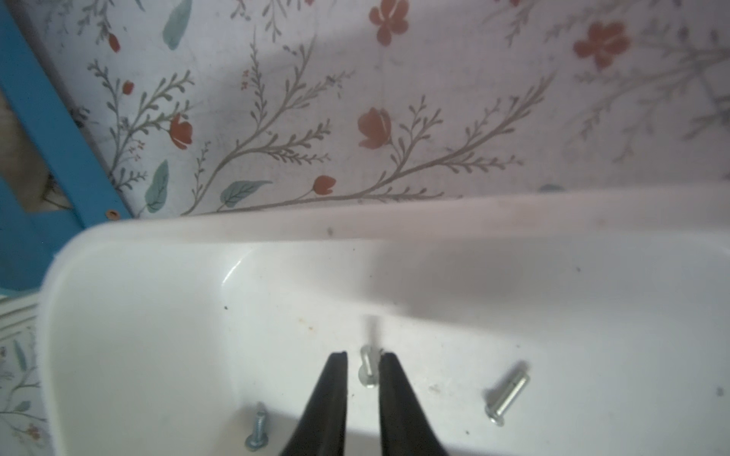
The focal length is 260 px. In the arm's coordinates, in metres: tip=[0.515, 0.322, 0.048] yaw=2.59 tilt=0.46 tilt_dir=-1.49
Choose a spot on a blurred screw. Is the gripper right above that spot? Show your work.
Blurred screw: at (367, 371)
Spot straight below the gripper: (377, 336)
Offset right in the picture ≈ -0.005 m
Offset up in the picture ≈ -0.017 m
Picture right, in the arm's axes = (cos(yaw), sin(yaw)) = (cos(2.59), sin(2.59)) = (-0.852, 0.524)
Picture up, in the arm's axes = (-sin(yaw), cos(yaw)) = (-0.524, -0.852)
Move = offset right × picture right + offset up × picture up = -0.005 × (-0.852, 0.524) + (-0.017) × (-0.524, -0.852) = (0.013, 0.012) m
Target = tip + move = (0.515, 0.322) + (0.013, 0.012) = (0.528, 0.334) m
Length of the move = √(0.013² + 0.012²) = 0.018 m
Lined up (within 0.02 m)? 0.018 < 0.02, so yes
